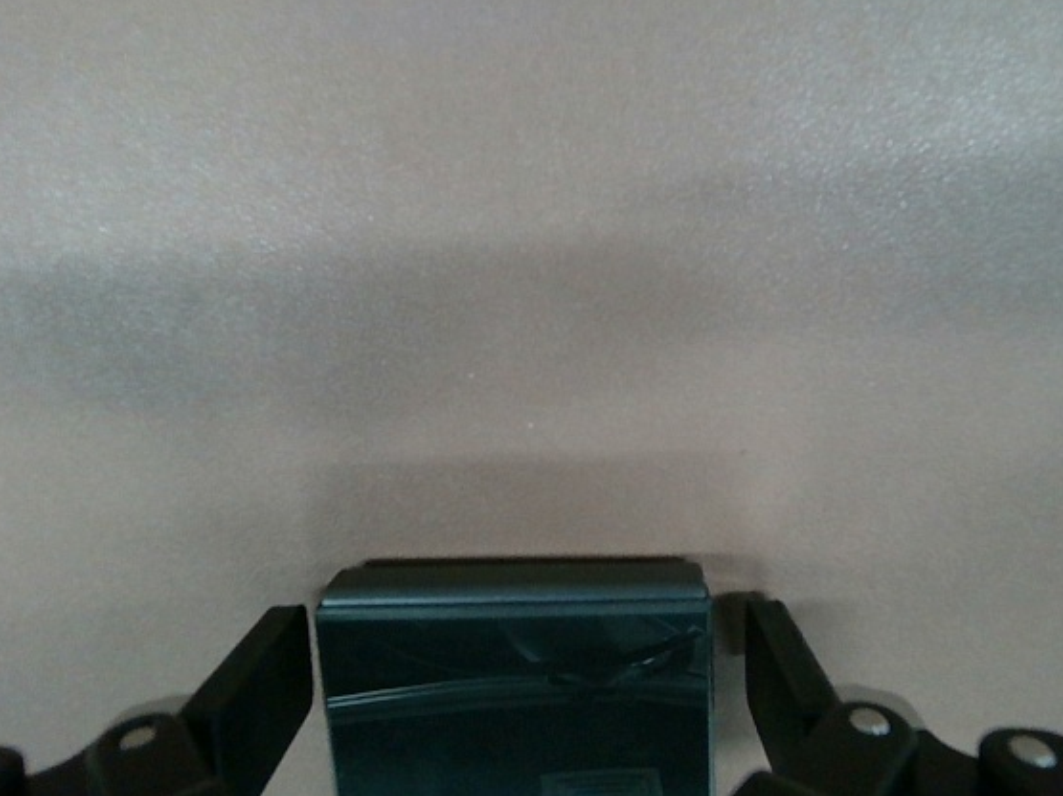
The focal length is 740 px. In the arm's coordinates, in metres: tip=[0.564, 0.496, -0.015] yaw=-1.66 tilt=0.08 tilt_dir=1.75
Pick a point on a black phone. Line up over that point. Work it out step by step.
Black phone: pixel (512, 670)
Spot straight below the gripper: (528, 616)
Offset right in the image ~ 0.001 m
Offset up in the image ~ 0.008 m, after correcting for the viewing angle (in raw pixels, the point is below the landing spot)
Image right, in the arm's axes = (cos(yaw), sin(yaw)) = (cos(-1.66), sin(-1.66)) = (-0.089, -0.996)
Image up, in the arm's axes = (-sin(yaw), cos(yaw)) = (0.996, -0.089)
Move = offset right * image right + offset up * image up = 0.001 * (-0.089, -0.996) + 0.008 * (0.996, -0.089) = (0.008, -0.002) m
Goal = tip + move = (0.564, 0.496) + (0.008, -0.002) = (0.572, 0.494) m
Distance to move = sqrt(0.008**2 + (-0.002)**2) = 0.008 m
Already lined up (within 0.02 m)? 0.008 < 0.02, so yes
